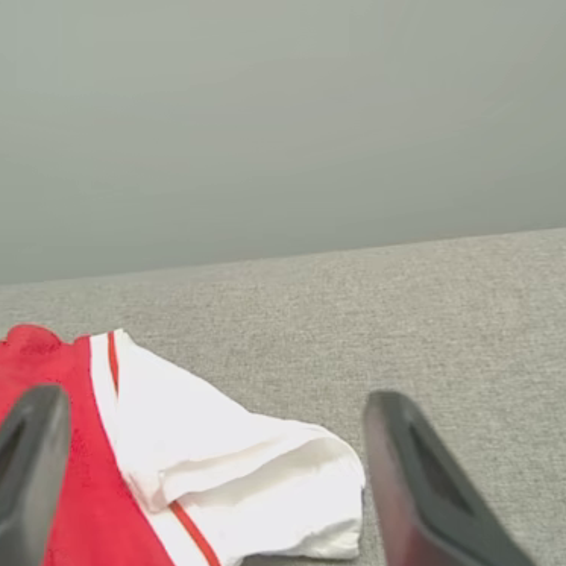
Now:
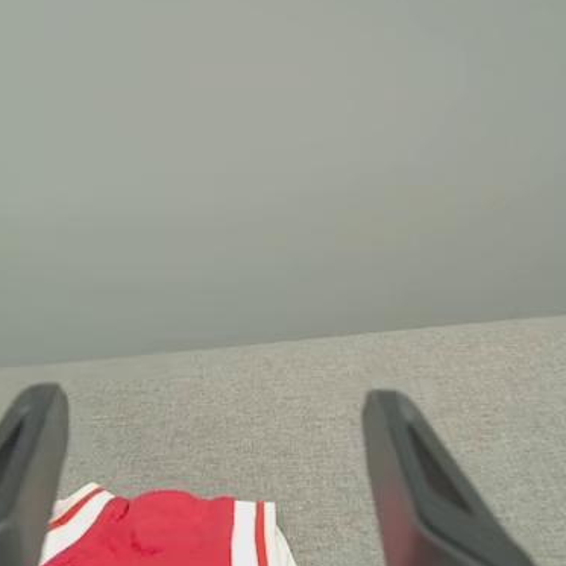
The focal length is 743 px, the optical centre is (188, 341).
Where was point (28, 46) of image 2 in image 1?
out of view
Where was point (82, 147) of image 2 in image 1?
[122, 41]
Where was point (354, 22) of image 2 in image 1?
out of view
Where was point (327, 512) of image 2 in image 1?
hidden
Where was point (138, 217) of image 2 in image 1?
[183, 117]
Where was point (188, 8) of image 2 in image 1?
out of view
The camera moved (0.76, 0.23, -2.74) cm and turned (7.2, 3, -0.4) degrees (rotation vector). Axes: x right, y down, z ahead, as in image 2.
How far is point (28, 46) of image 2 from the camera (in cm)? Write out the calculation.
Same point in image 1: out of view, so can't triangulate
Depth by eye ≈ 56.5 cm
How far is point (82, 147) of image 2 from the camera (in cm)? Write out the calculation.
Same point in image 1: (122, 41)
Lens distortion: small
With the camera's turn undone = (122, 41) rotated by (-7.2, -3, 0.4) degrees = (88, 143)
Shift in x = 88 − 82 = 6 px, too small to triangulate
Depth by eye ≈ 60.2 cm
